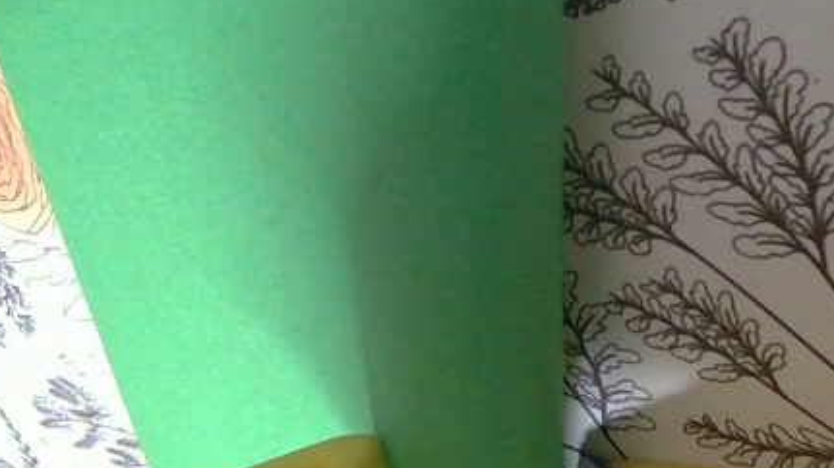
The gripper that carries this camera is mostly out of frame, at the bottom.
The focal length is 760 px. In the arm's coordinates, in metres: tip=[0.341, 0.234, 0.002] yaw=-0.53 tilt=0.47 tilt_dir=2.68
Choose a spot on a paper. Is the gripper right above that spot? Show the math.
Paper: pixel (269, 62)
Spot straight below the gripper: (516, 464)
Offset right in the image ≈ -0.027 m
Offset up in the image ≈ 0.049 m
Image right, in the arm's axes = (cos(yaw), sin(yaw)) = (cos(-0.53), sin(-0.53)) = (0.863, -0.506)
Image up, in the arm's axes = (-sin(yaw), cos(yaw)) = (0.506, 0.863)
Move = offset right · image right + offset up · image up = -0.027 · (0.863, -0.506) + 0.049 · (0.506, 0.863) = (0.001, 0.056) m
Goal = tip + move = (0.341, 0.234) + (0.001, 0.056) = (0.342, 0.290) m
Length of the move = √(0.001² + 0.056²) = 0.056 m
Lined up (within 0.02 m)? 0.056 ≥ 0.02, so no
